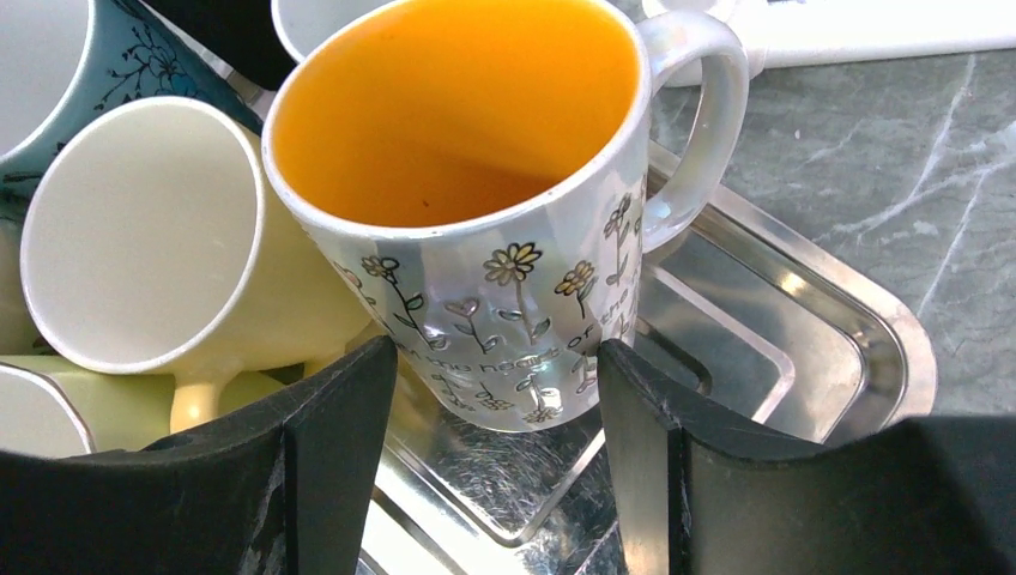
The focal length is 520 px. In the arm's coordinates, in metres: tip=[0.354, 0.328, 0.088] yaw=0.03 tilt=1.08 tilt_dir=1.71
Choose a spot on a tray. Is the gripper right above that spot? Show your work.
Tray: at (774, 330)
Going straight down, the gripper lands at: (497, 350)
Gap right in the image ≈ 0.095 m
Gap up in the image ≈ 0.012 m
Image right, in the arm's axes = (cos(yaw), sin(yaw)) = (cos(0.03), sin(0.03)) = (1.000, 0.030)
Image up, in the arm's axes = (-sin(yaw), cos(yaw)) = (-0.030, 1.000)
Move = gap right · image right + gap up · image up = 0.095 · (1.000, 0.030) + 0.012 · (-0.030, 1.000) = (0.095, 0.015) m
New position = tip + move = (0.354, 0.328) + (0.095, 0.015) = (0.449, 0.343) m
Length of the move = √(0.095² + 0.015²) = 0.096 m
Lined up (within 0.02 m)? 0.096 ≥ 0.02, so no
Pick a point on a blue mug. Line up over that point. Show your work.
Blue mug: at (94, 54)
Going straight down, the gripper lands at: (497, 350)
Gap right in the image ≈ -0.115 m
Gap up in the image ≈ 0.088 m
Image right, in the arm's axes = (cos(yaw), sin(yaw)) = (cos(0.03), sin(0.03)) = (1.000, 0.030)
Image up, in the arm's axes = (-sin(yaw), cos(yaw)) = (-0.030, 1.000)
Move = gap right · image right + gap up · image up = -0.115 · (1.000, 0.030) + 0.088 · (-0.030, 1.000) = (-0.118, 0.085) m
New position = tip + move = (0.354, 0.328) + (-0.118, 0.085) = (0.236, 0.413) m
Length of the move = √((-0.118)² + 0.085²) = 0.145 m
Lined up before the move (within 0.02 m)? 0.145 ≥ 0.02, so no
